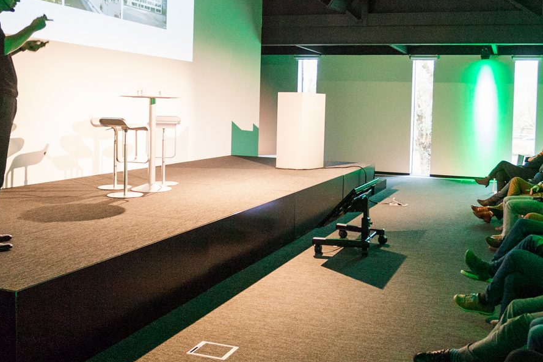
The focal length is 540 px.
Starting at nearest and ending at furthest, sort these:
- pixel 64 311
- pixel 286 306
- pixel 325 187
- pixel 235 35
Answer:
pixel 64 311 → pixel 286 306 → pixel 325 187 → pixel 235 35

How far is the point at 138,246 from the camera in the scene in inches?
122

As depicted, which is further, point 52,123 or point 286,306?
point 52,123

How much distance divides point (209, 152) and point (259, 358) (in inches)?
217

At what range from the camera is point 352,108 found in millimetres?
10799

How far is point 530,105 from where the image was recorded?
9.40 meters

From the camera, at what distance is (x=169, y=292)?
342 cm

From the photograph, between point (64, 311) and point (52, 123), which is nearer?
point (64, 311)

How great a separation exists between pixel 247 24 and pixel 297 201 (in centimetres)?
420

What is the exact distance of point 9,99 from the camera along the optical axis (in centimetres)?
283

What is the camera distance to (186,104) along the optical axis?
728cm

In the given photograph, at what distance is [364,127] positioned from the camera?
1075 centimetres

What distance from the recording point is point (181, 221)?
3.78 meters

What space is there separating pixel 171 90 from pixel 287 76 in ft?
15.6

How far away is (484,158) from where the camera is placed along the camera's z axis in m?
9.87

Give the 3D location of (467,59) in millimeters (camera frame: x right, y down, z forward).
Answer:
(3782, -2344, 9753)

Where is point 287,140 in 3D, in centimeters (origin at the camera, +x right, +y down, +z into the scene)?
(25, -54, 701)

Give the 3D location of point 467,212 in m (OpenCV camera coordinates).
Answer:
(2.56, 0.40, 6.76)

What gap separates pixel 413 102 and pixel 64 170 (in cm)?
689

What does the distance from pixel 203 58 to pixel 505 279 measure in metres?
5.59

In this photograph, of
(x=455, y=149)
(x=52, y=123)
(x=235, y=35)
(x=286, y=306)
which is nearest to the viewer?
(x=286, y=306)

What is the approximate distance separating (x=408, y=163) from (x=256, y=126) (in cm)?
327

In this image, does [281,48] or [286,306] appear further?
[281,48]
